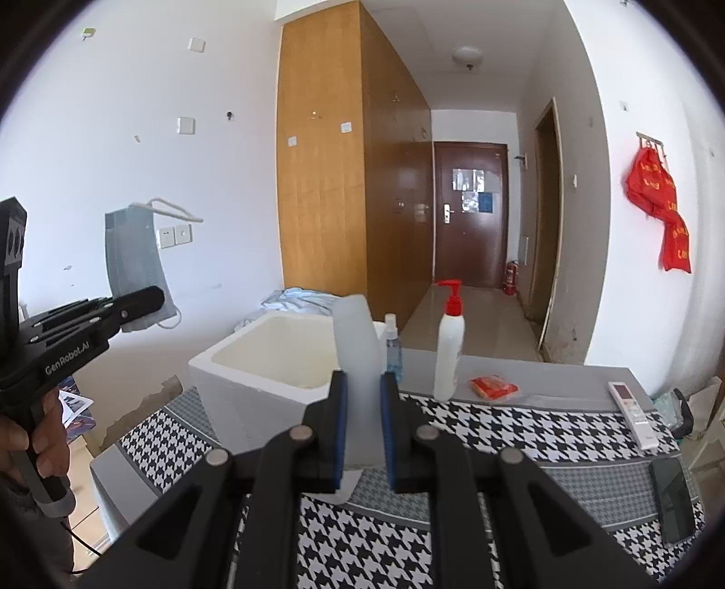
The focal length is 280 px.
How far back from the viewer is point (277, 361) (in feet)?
1.250

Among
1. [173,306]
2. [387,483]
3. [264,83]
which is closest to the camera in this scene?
[173,306]

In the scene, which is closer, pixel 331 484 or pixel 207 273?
pixel 331 484

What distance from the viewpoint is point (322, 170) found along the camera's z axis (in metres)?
1.429

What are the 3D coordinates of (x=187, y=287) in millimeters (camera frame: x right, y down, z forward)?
(-814, -98, 1097)

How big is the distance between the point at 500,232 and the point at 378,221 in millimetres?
2521

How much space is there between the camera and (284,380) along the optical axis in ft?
1.292

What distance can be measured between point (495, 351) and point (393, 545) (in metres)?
2.092

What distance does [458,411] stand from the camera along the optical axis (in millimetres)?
408

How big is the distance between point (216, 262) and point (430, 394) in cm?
122.2

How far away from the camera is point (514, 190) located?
307.0 centimetres

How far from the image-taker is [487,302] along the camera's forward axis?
3112mm

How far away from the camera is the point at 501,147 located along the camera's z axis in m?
2.923

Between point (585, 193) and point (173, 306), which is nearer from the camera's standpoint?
point (173, 306)

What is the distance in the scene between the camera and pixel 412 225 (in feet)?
8.004

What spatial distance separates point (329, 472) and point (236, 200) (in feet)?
5.005

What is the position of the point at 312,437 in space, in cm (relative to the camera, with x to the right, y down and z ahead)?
(-1.5, 3.9, 7.6)
